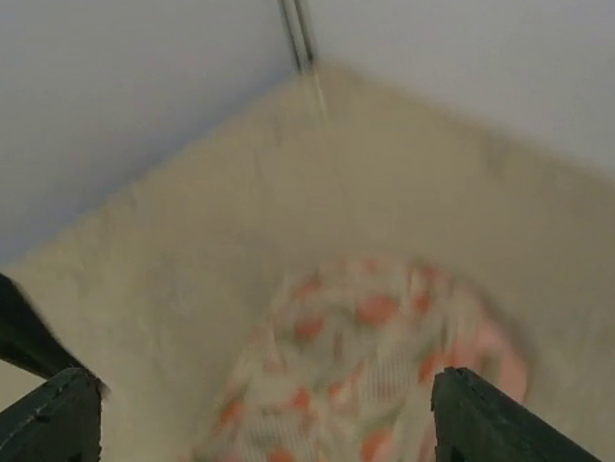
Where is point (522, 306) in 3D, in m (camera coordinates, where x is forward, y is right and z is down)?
(0.442, 0.173, 0.061)

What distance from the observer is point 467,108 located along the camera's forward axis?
0.607 metres

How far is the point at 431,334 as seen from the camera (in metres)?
0.401

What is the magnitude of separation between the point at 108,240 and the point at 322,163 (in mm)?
267

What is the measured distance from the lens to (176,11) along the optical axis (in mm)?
627

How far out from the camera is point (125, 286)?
55.1cm

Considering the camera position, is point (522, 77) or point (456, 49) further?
point (456, 49)

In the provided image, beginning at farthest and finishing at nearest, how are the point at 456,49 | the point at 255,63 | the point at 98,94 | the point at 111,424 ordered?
the point at 255,63
the point at 98,94
the point at 456,49
the point at 111,424

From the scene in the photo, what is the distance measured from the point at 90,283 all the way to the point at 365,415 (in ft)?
1.134

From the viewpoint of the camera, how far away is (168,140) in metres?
0.710

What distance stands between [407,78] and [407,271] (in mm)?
306

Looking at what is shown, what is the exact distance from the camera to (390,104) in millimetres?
662

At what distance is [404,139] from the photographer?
612 millimetres

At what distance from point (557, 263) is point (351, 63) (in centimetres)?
40.0

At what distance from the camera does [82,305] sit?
21.46 inches

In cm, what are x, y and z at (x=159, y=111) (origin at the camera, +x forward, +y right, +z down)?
(68.0, -19.6, -15.9)

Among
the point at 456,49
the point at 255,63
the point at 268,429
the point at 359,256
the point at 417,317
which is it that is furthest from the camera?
the point at 255,63

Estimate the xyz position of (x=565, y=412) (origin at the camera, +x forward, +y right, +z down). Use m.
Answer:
(0.382, 0.178, 0.125)

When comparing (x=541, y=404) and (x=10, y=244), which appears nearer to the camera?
(x=541, y=404)

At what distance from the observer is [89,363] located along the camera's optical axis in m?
0.492

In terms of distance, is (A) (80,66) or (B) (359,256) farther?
(A) (80,66)

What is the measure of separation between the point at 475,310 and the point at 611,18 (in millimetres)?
248

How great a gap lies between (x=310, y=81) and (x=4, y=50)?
15.26 inches
